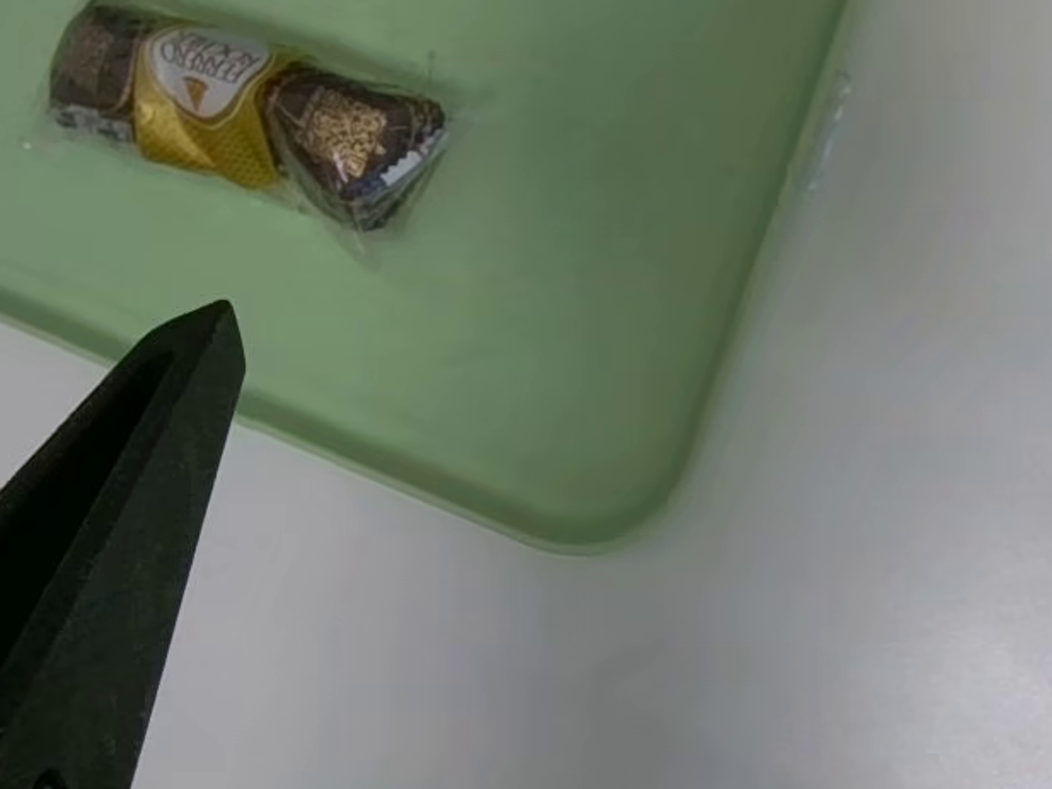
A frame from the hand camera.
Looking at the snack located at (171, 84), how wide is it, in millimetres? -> 38 millimetres
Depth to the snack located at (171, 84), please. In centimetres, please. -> 29.6 centimetres
